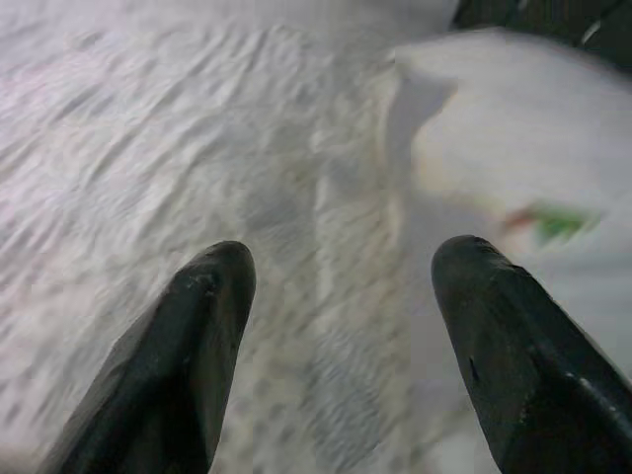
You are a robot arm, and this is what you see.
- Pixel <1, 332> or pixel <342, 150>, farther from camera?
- Farther: pixel <342, 150>
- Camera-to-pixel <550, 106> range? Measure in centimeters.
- I'd estimate 31.8 cm.
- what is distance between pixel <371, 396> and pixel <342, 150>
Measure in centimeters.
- It comes to 33.3 cm.
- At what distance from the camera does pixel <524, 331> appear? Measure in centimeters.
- Looks like 6.3 cm.
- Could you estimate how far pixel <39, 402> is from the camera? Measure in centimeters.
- It's about 21.9 cm away.
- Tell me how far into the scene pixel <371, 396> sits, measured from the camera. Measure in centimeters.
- I'd say 27.3 cm.
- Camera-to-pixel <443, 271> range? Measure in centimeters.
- 9.9 cm from the camera.
